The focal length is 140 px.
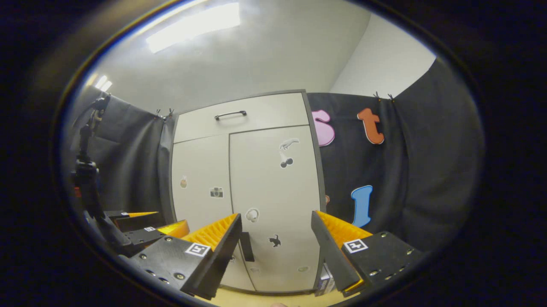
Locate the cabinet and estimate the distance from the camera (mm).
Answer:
(274,179), 361 mm

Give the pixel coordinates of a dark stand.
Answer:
(87, 179)

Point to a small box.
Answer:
(324, 277)

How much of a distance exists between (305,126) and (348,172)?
0.418 m

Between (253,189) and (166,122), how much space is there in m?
0.963

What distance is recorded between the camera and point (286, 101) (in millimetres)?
428

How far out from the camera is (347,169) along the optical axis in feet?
2.059

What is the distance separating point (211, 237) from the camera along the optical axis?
0.086 m

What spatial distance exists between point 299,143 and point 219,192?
0.926ft

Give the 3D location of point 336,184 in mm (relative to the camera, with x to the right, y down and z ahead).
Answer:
(312, 160, 623)

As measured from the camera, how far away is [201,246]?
0.201 ft

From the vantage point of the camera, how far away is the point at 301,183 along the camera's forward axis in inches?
13.83

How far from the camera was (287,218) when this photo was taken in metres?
0.334

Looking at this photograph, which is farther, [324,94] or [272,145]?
[324,94]

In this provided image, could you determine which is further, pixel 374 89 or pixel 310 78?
pixel 310 78

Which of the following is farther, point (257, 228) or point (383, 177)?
point (383, 177)

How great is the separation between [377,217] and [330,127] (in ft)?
2.246

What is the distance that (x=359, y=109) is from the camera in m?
0.689

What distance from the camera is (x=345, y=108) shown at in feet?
2.284

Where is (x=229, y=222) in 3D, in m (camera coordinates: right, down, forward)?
(-0.046, 0.077, 0.121)
